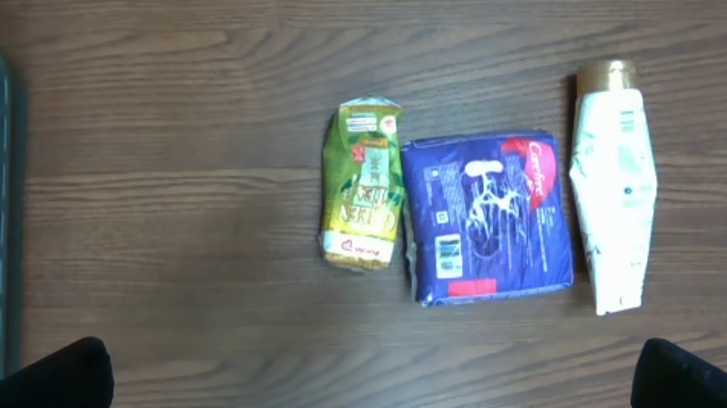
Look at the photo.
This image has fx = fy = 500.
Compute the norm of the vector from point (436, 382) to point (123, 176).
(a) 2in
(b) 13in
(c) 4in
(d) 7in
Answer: (b) 13in
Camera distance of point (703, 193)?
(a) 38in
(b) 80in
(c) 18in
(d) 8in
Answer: (c) 18in
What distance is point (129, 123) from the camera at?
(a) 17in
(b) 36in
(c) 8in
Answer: (a) 17in
